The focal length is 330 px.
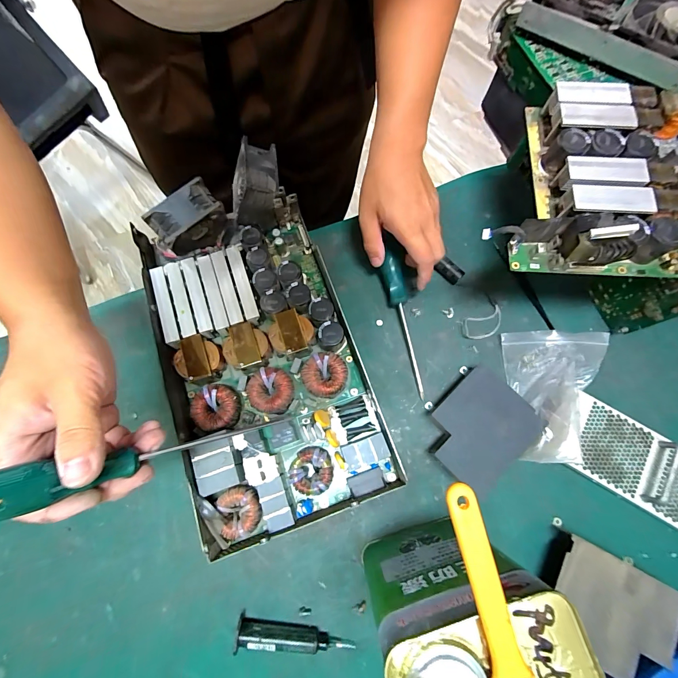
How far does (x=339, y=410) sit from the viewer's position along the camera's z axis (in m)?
0.378

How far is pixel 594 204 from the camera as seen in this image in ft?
0.996

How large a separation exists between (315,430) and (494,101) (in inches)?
20.34

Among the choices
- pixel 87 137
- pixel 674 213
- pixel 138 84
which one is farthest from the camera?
pixel 87 137

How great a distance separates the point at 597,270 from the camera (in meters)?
0.302

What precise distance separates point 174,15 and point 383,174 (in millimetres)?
245

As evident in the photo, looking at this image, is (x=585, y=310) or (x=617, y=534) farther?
(x=585, y=310)

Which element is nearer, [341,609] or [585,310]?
[341,609]

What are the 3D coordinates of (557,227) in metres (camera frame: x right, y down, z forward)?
(0.196, -0.101, 0.300)

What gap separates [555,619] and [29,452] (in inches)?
12.89

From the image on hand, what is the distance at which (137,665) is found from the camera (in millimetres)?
326

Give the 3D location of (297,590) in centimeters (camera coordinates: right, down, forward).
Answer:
(-4.3, 26.0, 34.5)

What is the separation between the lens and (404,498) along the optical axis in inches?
14.64

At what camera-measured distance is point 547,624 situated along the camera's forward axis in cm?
19.4

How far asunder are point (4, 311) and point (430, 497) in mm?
410

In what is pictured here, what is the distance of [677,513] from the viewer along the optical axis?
1.152 feet

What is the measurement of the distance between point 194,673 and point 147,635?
0.195 feet

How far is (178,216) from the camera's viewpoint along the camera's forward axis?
376mm

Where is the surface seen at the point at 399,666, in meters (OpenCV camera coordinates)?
(0.034, 0.184, 0.188)

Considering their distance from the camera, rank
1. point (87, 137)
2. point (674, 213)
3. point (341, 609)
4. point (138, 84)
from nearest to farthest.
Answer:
point (674, 213), point (341, 609), point (138, 84), point (87, 137)

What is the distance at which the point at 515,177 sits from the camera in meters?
0.467

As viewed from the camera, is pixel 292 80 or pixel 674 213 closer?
pixel 674 213
